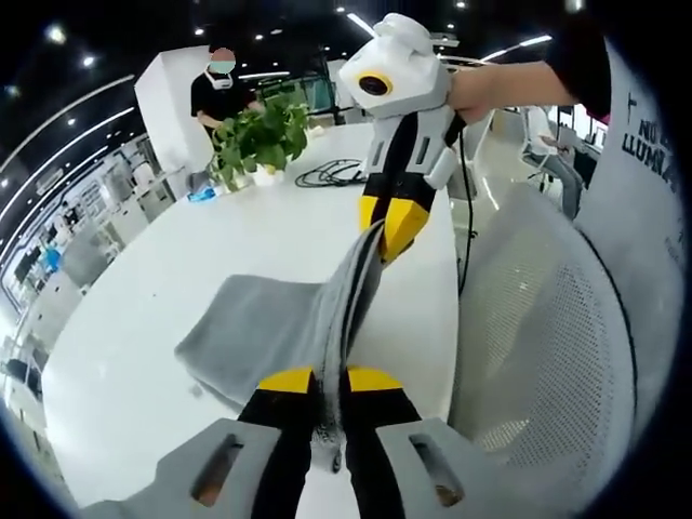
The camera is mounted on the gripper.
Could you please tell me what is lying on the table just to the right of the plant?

It is a coiled black cable.

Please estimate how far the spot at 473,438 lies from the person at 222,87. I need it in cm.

Roughly 199.1 centimeters.

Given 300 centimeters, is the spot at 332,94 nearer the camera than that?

yes

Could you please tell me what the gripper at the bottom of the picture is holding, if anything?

A grey cloth.

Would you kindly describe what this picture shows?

Two grippers with yellow-and-black fingers are handling a grey cloth over a white table in a large, bright office, with a leafy plant and people in the background.

